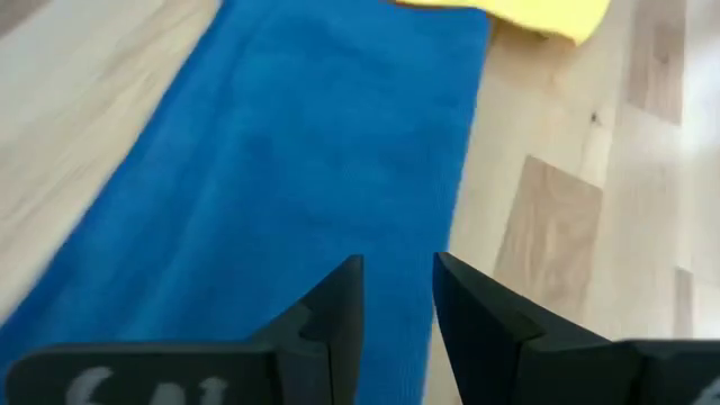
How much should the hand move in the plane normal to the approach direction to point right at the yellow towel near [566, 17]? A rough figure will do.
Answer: right 12 cm, up 9 cm
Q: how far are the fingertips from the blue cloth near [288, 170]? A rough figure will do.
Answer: ~9 cm
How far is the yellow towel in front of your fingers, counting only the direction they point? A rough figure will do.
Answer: ~17 cm
